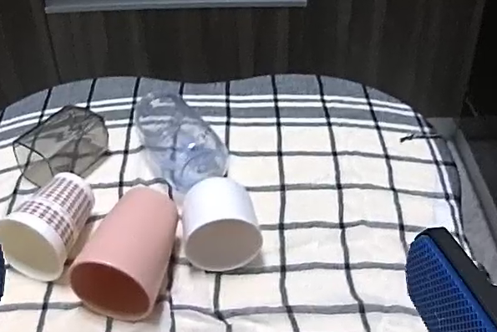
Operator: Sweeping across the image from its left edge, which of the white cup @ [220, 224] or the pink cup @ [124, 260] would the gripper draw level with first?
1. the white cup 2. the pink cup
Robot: 2. the pink cup
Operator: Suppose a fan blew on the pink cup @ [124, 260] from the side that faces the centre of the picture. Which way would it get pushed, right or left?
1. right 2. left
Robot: 2. left
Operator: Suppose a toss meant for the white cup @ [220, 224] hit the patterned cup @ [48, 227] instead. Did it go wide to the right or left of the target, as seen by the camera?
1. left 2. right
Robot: 1. left
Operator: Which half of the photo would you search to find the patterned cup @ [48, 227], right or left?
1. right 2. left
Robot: 2. left
